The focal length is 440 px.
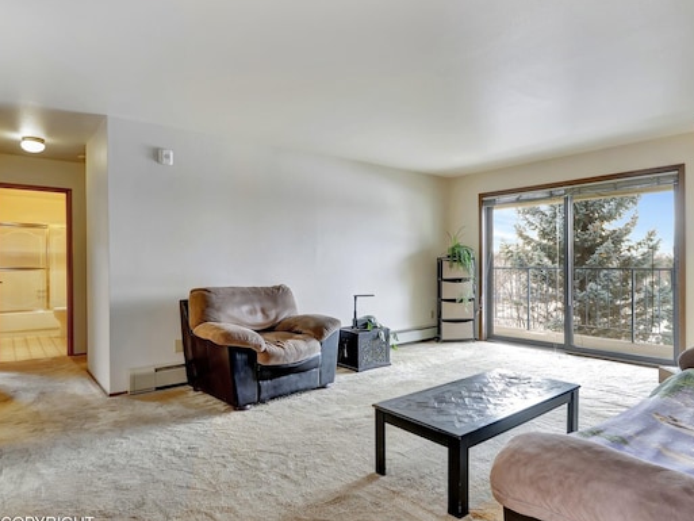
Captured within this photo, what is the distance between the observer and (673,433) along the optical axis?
1.58 meters

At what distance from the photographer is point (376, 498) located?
206 cm

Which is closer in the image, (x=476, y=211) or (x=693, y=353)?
(x=693, y=353)

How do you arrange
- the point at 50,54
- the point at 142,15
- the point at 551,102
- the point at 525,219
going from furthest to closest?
the point at 525,219 → the point at 551,102 → the point at 50,54 → the point at 142,15

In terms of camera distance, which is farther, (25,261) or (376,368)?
(25,261)

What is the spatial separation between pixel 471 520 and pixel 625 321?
3885 millimetres

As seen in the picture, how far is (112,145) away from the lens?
3.89 meters

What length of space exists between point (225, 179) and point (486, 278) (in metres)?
3.68

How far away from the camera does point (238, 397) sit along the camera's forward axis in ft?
11.0

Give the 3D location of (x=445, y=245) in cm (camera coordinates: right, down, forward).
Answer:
(147, -22, 648)

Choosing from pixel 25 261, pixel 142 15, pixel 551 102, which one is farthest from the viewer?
pixel 25 261

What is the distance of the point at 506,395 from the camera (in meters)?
2.39

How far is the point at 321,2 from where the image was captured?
6.81ft

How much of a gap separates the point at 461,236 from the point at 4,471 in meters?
5.36

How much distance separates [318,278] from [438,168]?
2.20m

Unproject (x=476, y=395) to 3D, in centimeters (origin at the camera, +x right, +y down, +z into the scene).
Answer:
(72, 75, 240)

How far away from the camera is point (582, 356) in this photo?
4.91 m

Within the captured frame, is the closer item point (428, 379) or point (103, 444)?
point (103, 444)

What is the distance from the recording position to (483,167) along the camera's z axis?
5680 millimetres

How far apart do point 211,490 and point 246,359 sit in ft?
4.10

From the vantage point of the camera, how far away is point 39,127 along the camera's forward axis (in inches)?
163

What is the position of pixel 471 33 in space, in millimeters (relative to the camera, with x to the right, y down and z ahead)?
(660, -1199, 2295)

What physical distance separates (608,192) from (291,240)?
3.56 metres
